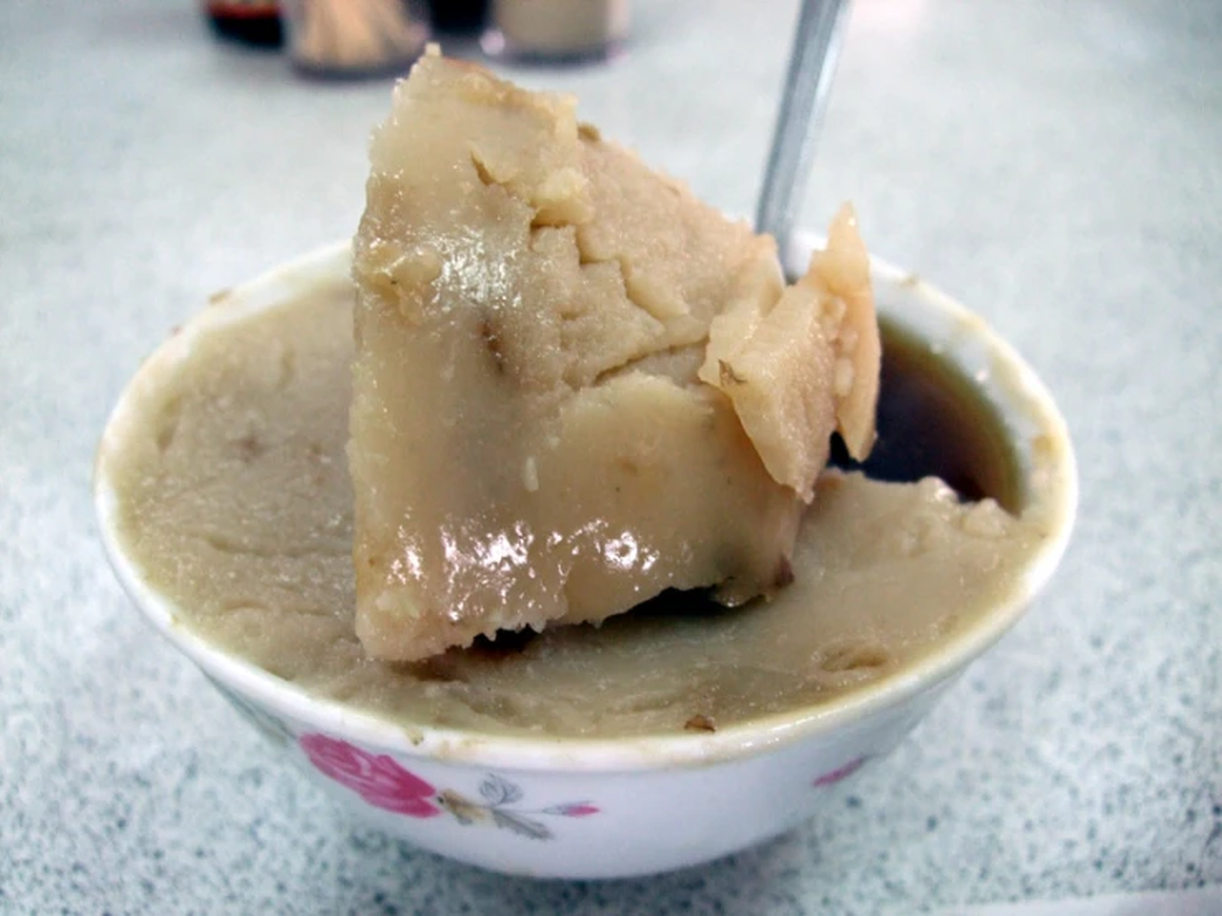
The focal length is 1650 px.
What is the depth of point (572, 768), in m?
0.17
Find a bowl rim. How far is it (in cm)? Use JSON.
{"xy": [609, 748], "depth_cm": 16.9}
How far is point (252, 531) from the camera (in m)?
0.20
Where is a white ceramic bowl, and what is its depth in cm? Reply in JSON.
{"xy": [637, 772], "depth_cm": 17.1}
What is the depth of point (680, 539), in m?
0.19
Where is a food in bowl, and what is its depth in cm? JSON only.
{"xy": [632, 678], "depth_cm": 18.3}
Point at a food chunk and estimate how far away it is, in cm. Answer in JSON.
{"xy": [568, 379], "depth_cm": 18.6}
